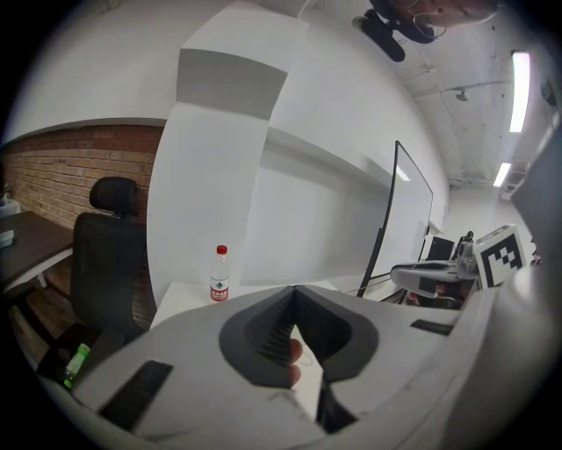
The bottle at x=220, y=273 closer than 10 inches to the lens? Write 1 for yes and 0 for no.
0
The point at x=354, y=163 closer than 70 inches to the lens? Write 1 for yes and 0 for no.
1
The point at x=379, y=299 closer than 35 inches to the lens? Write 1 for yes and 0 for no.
0
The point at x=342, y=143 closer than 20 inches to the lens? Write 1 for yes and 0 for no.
0
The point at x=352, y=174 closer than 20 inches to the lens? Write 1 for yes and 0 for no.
0
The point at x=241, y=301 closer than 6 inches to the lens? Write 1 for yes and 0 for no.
1
